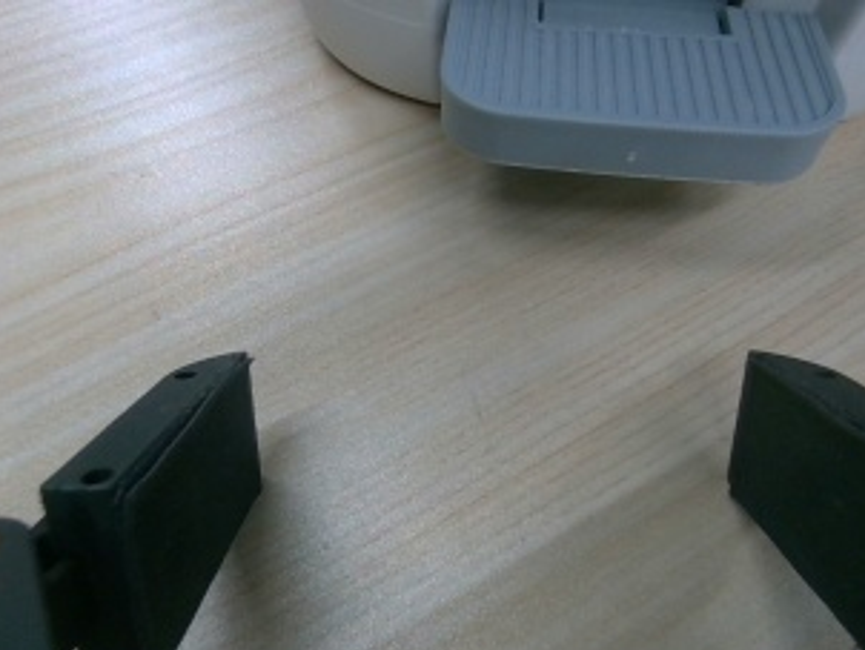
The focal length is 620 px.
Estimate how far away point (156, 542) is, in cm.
6.4
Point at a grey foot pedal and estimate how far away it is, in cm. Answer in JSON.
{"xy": [677, 90], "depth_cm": 10.2}
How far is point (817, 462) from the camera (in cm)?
7.7
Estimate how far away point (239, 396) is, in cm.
8.5
